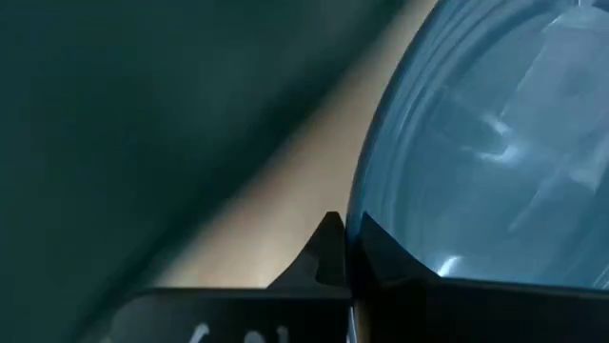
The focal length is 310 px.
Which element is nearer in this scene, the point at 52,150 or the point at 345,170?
the point at 52,150

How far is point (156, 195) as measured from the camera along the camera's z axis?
0.174m

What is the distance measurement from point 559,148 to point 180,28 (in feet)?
0.694

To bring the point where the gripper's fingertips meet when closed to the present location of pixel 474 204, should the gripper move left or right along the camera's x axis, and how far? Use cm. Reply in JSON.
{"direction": "right", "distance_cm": 6.6}

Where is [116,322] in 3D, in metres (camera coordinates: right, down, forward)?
(-0.022, 0.016, 0.033)

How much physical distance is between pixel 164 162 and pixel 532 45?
0.193 m

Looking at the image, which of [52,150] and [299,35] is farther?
[299,35]

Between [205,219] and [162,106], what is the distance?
70mm

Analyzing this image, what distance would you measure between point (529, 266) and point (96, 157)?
237 mm

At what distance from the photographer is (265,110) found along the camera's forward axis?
0.627 feet

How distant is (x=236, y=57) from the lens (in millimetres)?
183

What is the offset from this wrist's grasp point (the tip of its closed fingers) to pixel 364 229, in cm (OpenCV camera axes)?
(0.5, -0.3, -2.3)

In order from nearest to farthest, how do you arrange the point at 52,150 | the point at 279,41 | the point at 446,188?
the point at 446,188
the point at 52,150
the point at 279,41

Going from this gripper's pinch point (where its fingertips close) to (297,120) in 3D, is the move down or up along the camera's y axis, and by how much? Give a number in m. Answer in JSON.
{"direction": "up", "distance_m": 0.053}

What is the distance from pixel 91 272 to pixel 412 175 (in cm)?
17.7

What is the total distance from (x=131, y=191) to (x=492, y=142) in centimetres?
18.8

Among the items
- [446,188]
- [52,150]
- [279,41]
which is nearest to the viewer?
[446,188]

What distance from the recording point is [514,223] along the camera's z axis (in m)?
0.150

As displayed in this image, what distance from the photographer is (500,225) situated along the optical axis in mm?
147

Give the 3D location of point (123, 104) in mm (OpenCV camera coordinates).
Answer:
(-103, -38, 165)

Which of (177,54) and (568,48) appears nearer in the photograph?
(568,48)

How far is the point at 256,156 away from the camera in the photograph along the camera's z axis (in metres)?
0.191

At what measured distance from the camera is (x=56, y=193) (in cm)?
15.8

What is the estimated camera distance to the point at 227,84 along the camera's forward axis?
0.599 ft

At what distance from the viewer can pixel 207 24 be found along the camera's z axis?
0.177 meters

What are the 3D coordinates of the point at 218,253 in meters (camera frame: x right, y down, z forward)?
(-0.057, 0.050, 0.189)

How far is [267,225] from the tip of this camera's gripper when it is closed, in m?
0.099
